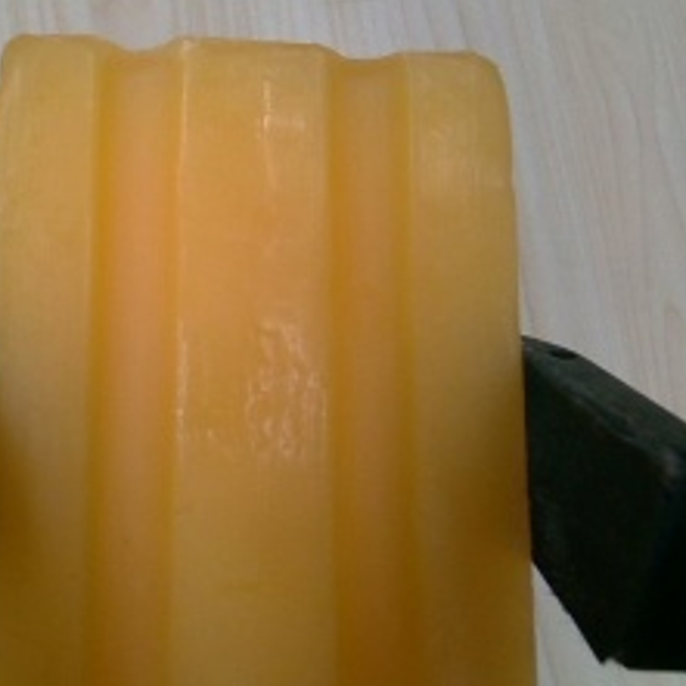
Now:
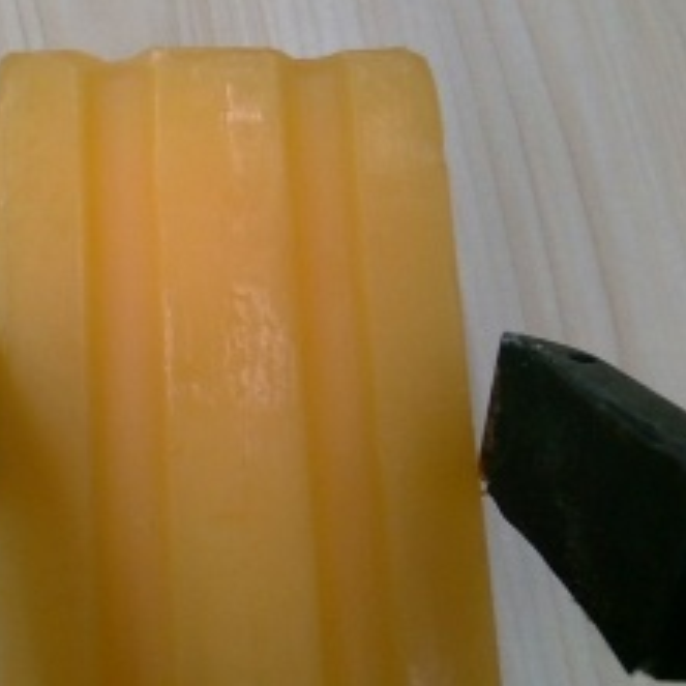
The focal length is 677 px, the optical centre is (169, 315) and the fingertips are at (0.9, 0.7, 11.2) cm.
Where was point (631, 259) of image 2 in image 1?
[552, 284]
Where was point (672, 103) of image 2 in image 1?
[594, 153]
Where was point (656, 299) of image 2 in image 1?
[570, 319]
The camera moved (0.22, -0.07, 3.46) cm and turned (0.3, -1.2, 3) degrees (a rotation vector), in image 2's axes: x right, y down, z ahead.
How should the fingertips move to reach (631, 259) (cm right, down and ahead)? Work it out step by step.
Match in image 1: (552, 284)
Lens distortion: small
Corrected for the turn = (552, 284) rotated by (-0.3, 1.2, -3) degrees = (569, 267)
Parallax in x = 569 - 631 = -62 px
Pixels from centre = 569 - 169 = 400 px
Depth = (focal length · move right - pixels from centre · move ahead) / parallax = (677 · 0.22 - 400 · 3.46) / (-62) = (148.94 - 1384) / (-62) = -1235.06 / (-62) = 19.9 cm
Right of the camera ≈ 13.8 cm
Down from the camera ≈ -1.7 cm
Offset = (right, down, depth) - fingertips = (13.8, -1.7, 19.9) - (0.9, 0.7, 11.2) = (12.9, -2.4, 8.7) cm
Between the fingers? no
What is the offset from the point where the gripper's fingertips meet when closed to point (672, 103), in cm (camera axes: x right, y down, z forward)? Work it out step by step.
Match in image 1: (594, 153)
Lens distortion: small
Corrected for the turn = (594, 153) rotated by (-0.3, 1.2, -3) degrees = (604, 132)
Parallax in x = 604 - 672 = -68 px
Pixels from centre = 604 - 169 = 435 px
Depth = (focal length · move right - pixels from centre · move ahead) / parallax = (677 · 0.22 - 435 · 3.46) / (-68) = (148.94 - 1505.1) / (-68) = -1356.16 / (-68) = 19.9 cm
Right of the camera = (x - centre x) · depth / focal length = (672 - 169) · 19.9 / 677 = 14.8 cm
Down from the camera = (y - centre y) · depth / focal length = (103 - 315) · 19.9 / 677 = -6.2 cm
Offset = (right, down, depth) - fingertips = (14.8, -6.2, 19.9) - (0.9, 0.7, 11.2) = (13.9, -6.9, 8.7) cm
Between the fingers? no
